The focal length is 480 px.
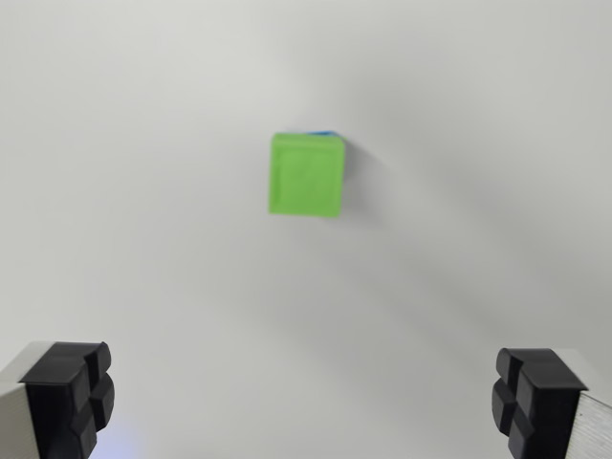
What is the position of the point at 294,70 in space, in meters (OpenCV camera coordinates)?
(-0.017, -0.145, 0.437)

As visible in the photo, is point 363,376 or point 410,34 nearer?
point 410,34

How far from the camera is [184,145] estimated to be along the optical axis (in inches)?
17.94

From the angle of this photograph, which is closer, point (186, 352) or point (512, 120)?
point (512, 120)

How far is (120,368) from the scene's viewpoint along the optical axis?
52.0cm

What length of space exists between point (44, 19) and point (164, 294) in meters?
0.27

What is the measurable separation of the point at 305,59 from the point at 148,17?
5.55 inches

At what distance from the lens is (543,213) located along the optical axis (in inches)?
18.64

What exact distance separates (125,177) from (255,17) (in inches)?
7.50

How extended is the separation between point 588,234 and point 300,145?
0.31 meters

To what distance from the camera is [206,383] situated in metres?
0.53

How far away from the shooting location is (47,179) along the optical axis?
1.522 ft

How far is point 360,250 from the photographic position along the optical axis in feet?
1.59

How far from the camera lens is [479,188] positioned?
46.7 cm

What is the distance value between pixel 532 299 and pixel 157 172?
0.40 meters

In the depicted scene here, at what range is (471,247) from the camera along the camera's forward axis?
48.3 cm

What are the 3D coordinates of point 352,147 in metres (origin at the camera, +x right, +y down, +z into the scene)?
(0.037, -0.078, 0.456)

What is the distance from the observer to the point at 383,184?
18.32 inches

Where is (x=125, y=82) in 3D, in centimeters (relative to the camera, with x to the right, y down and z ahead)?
(-16.9, -13.4, 44.0)

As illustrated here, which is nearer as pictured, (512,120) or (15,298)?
(512,120)

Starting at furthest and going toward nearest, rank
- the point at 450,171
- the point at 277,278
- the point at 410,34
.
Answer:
the point at 277,278
the point at 450,171
the point at 410,34

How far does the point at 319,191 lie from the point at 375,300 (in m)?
0.18

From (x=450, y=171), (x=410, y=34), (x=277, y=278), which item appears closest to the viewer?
(x=410, y=34)
